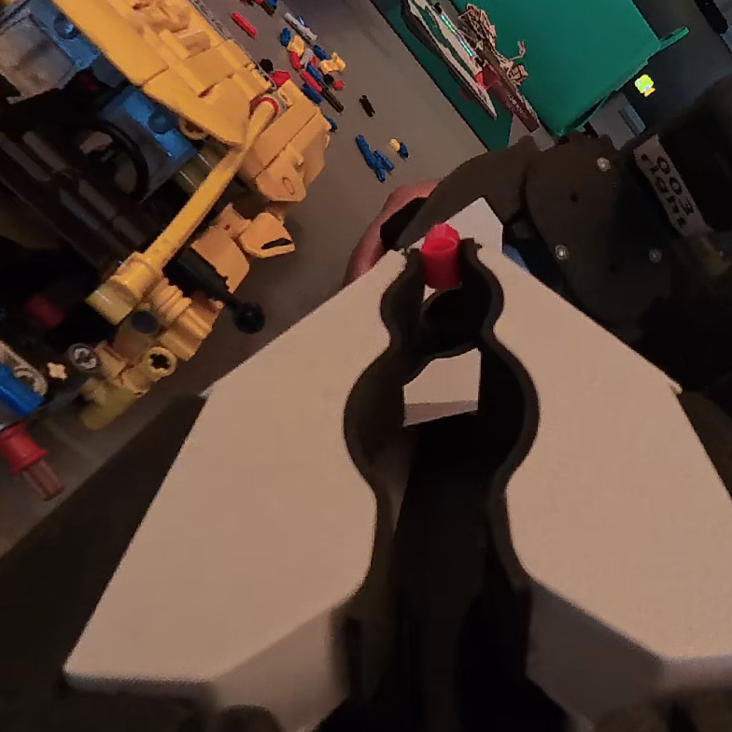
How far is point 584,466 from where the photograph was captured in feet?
0.273

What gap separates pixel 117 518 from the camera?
0.272 feet

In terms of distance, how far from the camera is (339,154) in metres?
0.435

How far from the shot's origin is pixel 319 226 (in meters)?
0.359
